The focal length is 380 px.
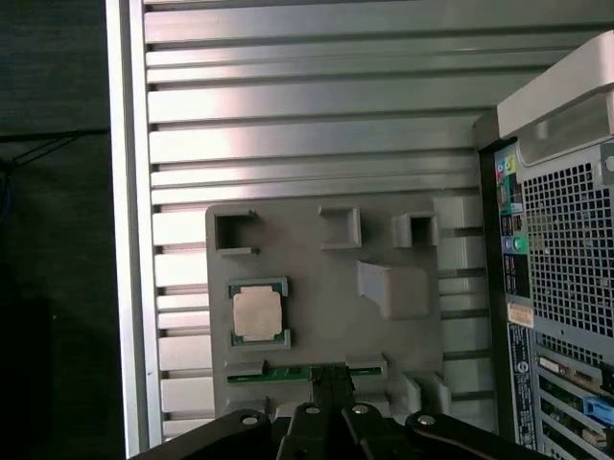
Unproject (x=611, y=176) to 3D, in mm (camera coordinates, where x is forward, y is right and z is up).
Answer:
(214, 175, 33)

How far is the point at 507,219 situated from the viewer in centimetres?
33.9

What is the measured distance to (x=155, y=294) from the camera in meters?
0.365

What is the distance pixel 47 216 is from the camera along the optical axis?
1208 mm

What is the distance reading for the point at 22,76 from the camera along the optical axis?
4.039 feet

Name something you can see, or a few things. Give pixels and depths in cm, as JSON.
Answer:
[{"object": "grey moulded holder", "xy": [321, 302], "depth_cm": 35.9}]

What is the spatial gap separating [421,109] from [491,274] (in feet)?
0.565

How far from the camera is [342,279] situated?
36.1 cm

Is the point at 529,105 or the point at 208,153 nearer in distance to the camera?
the point at 529,105

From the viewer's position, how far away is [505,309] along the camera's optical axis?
13.80 inches

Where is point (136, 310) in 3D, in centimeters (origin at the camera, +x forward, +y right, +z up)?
(36.5, -16.2, -7.3)

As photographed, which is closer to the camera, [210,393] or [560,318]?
[560,318]

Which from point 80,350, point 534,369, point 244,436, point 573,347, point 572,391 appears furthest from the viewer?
point 80,350

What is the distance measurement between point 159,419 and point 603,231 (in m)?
0.392

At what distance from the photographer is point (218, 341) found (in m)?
0.356

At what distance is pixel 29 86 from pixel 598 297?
5.121ft

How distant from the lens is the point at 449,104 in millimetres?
374

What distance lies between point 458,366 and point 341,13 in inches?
14.37
